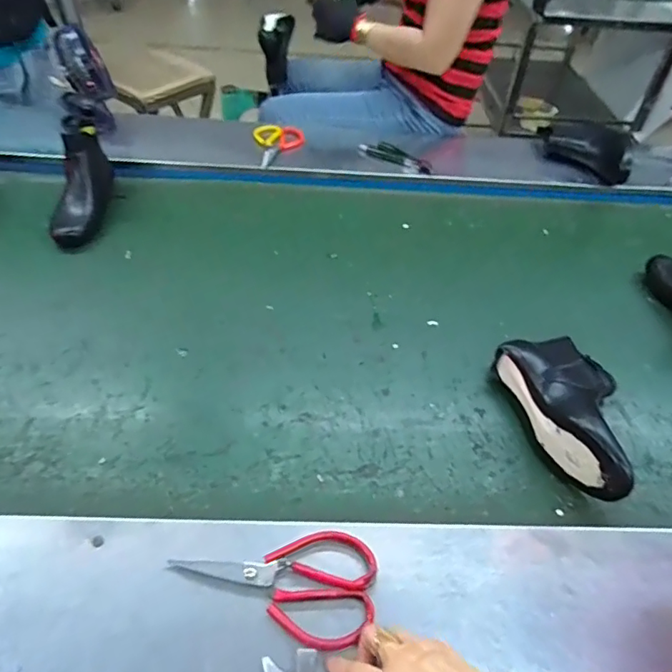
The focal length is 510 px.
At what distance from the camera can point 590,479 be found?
23.51 inches

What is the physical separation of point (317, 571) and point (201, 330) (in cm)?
39.7

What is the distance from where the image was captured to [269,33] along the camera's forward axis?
4.210 ft

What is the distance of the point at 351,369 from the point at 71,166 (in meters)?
0.629

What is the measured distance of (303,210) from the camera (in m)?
0.995

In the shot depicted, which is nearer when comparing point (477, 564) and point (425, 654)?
point (425, 654)

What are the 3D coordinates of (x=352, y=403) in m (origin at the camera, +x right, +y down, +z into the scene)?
(0.023, 0.093, 0.706)

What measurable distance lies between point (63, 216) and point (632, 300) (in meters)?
0.997

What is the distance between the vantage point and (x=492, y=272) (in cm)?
88.7

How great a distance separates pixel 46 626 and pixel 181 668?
0.441ft

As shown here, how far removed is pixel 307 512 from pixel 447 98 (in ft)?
3.434

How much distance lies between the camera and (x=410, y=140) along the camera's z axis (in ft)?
4.270

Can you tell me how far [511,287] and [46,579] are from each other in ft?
2.491

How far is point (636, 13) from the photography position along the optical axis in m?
1.740

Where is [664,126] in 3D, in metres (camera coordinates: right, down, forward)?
(1.010, -0.643, 1.576)

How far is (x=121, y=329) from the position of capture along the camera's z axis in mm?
771

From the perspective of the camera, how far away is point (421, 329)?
810 mm

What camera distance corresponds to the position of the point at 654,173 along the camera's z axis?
115.5 centimetres

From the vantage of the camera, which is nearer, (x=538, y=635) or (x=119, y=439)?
(x=538, y=635)

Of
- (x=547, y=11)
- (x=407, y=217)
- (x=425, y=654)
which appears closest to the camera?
(x=425, y=654)

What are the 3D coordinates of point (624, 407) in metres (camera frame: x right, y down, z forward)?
(0.404, 0.100, 0.719)

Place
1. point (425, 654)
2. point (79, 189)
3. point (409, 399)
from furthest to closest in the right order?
point (79, 189)
point (409, 399)
point (425, 654)
